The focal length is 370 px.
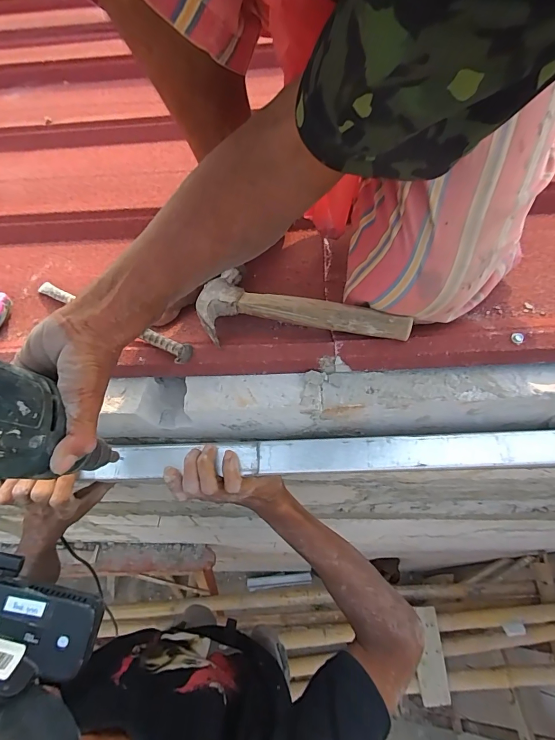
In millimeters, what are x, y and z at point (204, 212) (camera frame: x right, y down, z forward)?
(-56, -121, 286)

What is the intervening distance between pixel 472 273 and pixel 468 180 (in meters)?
0.080

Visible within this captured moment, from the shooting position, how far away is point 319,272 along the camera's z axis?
0.489 m

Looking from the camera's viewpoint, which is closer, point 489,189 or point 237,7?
point 237,7

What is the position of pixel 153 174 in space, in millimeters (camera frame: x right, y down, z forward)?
(-204, -323, 616)

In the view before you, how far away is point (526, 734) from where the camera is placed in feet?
6.173

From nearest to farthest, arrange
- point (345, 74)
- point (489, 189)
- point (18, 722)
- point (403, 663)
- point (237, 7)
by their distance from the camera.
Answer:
point (345, 74), point (18, 722), point (237, 7), point (489, 189), point (403, 663)

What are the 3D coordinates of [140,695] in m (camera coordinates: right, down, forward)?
(-0.176, 0.417, 0.478)

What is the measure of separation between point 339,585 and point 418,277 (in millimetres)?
395

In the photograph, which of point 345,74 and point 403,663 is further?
point 403,663

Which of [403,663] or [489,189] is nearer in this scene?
[489,189]

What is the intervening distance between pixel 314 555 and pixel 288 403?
0.736 ft

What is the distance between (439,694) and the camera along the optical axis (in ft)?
4.672

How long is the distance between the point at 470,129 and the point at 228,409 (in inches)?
12.09

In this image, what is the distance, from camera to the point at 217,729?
43.1cm

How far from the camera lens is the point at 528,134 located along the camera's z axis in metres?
0.317

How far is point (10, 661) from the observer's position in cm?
24.8

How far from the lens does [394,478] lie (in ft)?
2.102

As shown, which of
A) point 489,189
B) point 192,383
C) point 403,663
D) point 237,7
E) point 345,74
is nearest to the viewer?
point 345,74

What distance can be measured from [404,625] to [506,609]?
1.708 m

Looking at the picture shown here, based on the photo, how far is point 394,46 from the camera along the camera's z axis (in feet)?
0.549

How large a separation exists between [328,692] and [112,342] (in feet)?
1.538

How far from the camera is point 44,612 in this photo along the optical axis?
0.260 m
